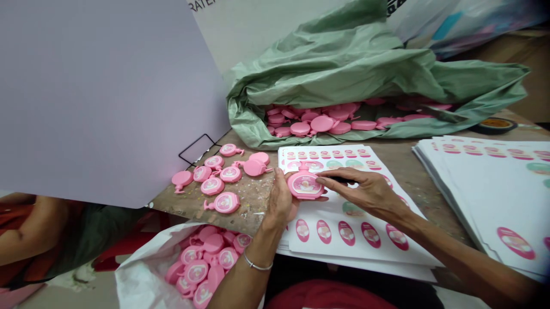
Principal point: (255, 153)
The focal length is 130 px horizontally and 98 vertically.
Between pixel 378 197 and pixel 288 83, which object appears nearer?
pixel 378 197

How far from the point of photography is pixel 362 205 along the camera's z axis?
0.621 ft

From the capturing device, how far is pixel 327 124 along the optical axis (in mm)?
419

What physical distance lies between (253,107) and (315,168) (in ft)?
1.220

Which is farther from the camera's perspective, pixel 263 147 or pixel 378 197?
pixel 263 147

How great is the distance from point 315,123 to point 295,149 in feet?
0.422

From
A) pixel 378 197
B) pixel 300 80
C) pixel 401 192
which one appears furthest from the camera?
pixel 300 80

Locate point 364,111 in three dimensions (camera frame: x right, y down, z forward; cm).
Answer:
(43.0, -22.3, 52.9)

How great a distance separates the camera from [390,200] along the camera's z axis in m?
0.177

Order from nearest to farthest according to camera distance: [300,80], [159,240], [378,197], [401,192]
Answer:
[378,197] → [401,192] → [300,80] → [159,240]

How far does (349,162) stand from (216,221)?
41.1cm

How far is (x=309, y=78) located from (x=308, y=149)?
25.7 centimetres

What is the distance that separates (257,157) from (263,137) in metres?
0.095

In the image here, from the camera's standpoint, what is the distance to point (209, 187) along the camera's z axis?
391 mm

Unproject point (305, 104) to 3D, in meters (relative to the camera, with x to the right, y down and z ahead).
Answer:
(0.153, -0.199, 0.411)

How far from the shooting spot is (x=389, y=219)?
17.7 cm

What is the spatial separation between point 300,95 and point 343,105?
0.724ft

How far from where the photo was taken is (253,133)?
46.0 cm

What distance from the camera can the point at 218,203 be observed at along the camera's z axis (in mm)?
349

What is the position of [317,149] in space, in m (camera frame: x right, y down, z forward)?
(0.194, -0.015, 0.420)

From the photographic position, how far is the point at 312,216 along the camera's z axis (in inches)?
11.31

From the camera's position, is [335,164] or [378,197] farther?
[335,164]

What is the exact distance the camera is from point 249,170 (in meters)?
0.400
